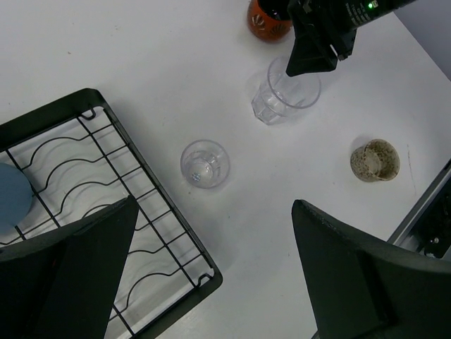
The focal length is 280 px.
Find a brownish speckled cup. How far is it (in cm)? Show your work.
Location: (375, 162)
Edges: (350, 162), (398, 158)
Apparent span = √((398 − 350)² + (162 − 158)²) = 48 px
True span ≈ 8.0 cm
Distance from the camera = focal length × true span / apparent span = 280 × 8.0 / 48 = 46.7 cm
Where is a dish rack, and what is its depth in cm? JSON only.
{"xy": [80, 162], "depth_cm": 37.2}
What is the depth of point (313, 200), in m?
0.453
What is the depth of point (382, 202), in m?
0.488
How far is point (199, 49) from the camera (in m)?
0.455
